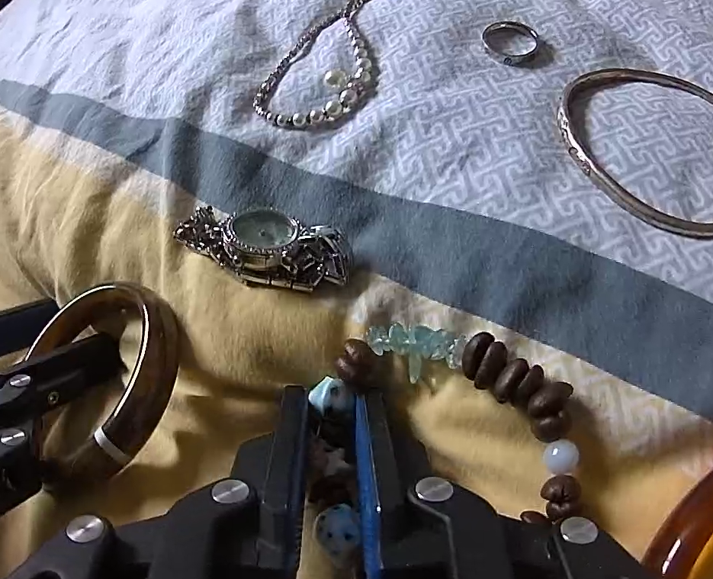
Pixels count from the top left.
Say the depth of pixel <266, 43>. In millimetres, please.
Depth: 179 millimetres.
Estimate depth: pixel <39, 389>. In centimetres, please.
11.4 centimetres.
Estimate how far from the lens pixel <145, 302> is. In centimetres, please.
About 12.6 centimetres.
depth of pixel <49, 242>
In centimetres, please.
The depth is 15.7 centimetres.
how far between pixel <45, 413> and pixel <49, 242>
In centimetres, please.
Close to 7.7 centimetres.
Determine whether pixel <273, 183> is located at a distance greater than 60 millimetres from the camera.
Yep
